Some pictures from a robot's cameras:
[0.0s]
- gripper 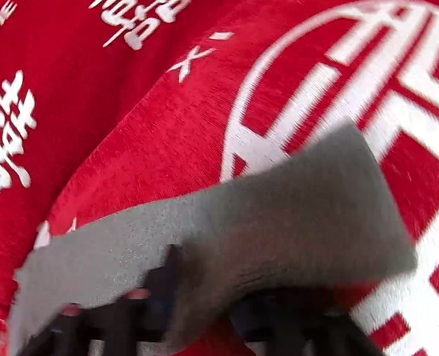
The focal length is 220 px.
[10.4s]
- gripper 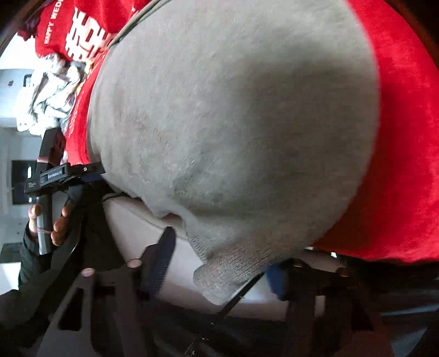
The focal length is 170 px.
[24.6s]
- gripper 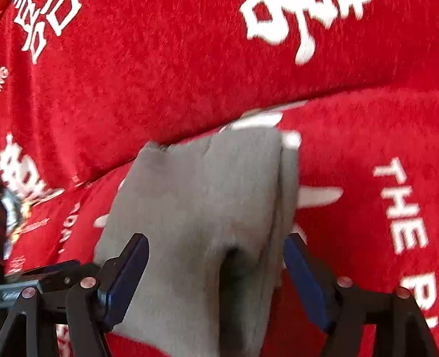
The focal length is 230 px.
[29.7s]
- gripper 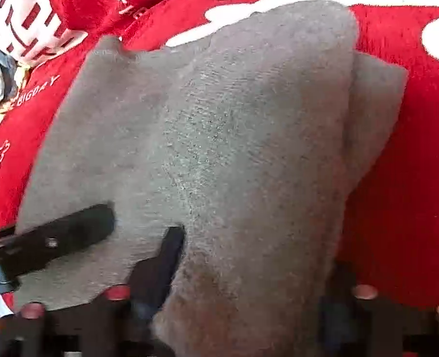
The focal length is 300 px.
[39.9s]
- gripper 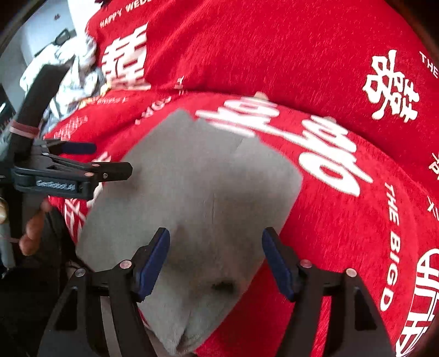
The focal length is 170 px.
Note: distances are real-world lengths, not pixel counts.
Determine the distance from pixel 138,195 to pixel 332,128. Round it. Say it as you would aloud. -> forty-three centimetres
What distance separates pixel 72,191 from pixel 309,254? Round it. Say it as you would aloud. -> twenty-four centimetres
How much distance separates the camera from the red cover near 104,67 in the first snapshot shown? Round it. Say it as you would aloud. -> twenty-eight centimetres
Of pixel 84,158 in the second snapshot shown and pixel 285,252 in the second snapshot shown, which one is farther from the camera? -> pixel 84,158 in the second snapshot shown
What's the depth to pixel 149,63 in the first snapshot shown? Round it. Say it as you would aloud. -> thirty-one centimetres
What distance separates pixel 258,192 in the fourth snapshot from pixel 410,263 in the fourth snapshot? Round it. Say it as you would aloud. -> seven centimetres
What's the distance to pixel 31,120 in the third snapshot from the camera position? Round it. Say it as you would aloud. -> forty-one centimetres
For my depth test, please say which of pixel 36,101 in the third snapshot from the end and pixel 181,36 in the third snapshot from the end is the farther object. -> pixel 36,101 in the third snapshot from the end
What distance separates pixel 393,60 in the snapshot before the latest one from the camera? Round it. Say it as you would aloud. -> fourteen centimetres
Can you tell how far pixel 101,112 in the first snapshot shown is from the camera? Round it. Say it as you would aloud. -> thirty-one centimetres
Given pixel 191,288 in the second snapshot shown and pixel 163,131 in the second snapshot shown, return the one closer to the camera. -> pixel 163,131 in the second snapshot shown
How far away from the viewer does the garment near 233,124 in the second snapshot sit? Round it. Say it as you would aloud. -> nine centimetres
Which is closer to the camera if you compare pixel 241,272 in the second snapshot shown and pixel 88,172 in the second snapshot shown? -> pixel 241,272 in the second snapshot shown
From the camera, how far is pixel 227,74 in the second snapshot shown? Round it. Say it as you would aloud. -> eight centimetres
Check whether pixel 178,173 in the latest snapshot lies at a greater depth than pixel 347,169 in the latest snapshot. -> no
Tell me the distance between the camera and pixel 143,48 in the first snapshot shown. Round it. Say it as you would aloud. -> twenty-nine centimetres
